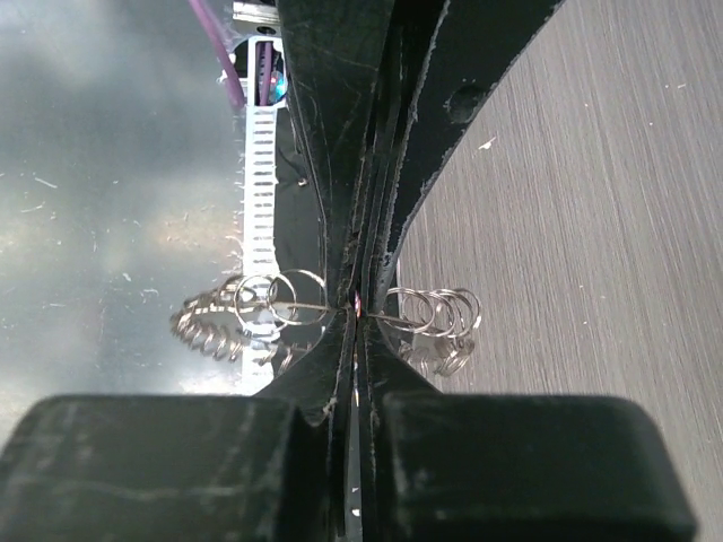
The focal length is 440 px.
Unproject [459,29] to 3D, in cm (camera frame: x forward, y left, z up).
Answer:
(7.8, -1.7, 4.3)

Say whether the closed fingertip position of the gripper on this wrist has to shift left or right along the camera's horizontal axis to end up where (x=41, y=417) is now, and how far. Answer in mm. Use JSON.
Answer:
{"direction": "left", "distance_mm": 22}

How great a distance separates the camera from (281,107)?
43.1 cm

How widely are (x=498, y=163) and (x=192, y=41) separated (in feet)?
1.10

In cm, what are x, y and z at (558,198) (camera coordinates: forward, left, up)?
(43.7, -19.4, 7.2)

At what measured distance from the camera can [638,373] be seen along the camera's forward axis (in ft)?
1.30

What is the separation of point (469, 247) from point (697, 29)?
0.40 m

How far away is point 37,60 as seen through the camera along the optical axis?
43.1 cm

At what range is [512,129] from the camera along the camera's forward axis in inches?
17.90

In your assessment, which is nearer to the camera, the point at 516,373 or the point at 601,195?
the point at 516,373

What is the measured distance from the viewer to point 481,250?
16.42 inches

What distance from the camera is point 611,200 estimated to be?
1.446 ft

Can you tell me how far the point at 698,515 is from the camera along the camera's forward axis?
1.211 ft

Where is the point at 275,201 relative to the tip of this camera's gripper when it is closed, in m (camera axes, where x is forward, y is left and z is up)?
(0.261, 0.079, 0.082)

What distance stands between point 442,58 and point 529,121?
0.42 m

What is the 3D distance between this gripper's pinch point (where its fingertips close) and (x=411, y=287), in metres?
0.26

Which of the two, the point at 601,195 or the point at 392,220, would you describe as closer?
the point at 392,220

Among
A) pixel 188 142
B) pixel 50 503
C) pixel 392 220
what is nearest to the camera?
pixel 50 503

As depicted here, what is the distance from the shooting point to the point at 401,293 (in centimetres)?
39.5

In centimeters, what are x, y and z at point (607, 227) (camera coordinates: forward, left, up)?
(43.3, -24.0, 4.2)

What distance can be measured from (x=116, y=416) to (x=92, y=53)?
52.8 centimetres

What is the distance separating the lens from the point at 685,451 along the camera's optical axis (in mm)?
382

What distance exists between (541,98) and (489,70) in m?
0.44

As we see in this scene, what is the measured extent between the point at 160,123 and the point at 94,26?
135 millimetres

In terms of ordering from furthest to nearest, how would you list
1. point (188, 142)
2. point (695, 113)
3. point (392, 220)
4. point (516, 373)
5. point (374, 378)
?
point (695, 113), point (188, 142), point (516, 373), point (392, 220), point (374, 378)

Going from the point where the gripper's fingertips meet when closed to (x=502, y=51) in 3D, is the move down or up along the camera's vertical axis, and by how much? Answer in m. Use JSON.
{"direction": "up", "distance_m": 0.058}

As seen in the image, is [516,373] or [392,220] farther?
[516,373]
